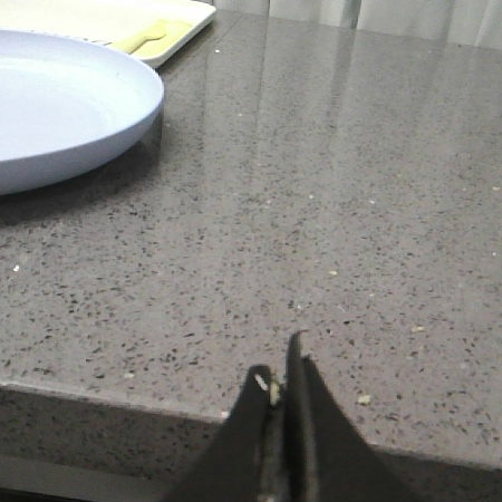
I'm aiming for the plate near (25, 110): left or right from here? -> left
Homework: in the wrist camera image, how far above or below the gripper axis is the plate near (25, 110)? -> 33 mm up
if the hand moves 100 mm straight ahead, does it still fall short of the plate near (25, 110) -> yep
